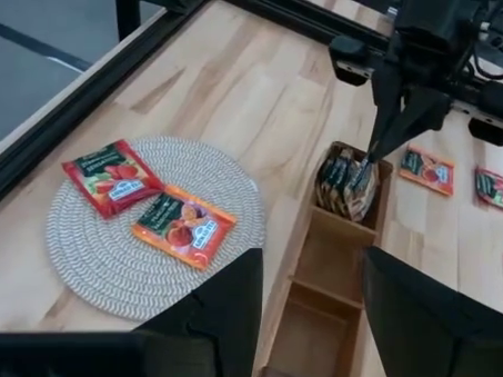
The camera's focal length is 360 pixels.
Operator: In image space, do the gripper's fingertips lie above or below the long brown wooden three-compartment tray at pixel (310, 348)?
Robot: Above
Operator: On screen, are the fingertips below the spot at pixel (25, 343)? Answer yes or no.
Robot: No
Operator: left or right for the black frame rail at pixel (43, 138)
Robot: Left
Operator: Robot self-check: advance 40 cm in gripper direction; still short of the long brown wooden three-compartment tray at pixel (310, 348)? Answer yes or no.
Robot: No
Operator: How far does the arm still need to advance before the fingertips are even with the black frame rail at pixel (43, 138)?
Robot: 10.0 in
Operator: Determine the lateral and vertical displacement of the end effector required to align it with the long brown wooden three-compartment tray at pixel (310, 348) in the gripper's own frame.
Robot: Right: 0.5 in / down: 6.7 in
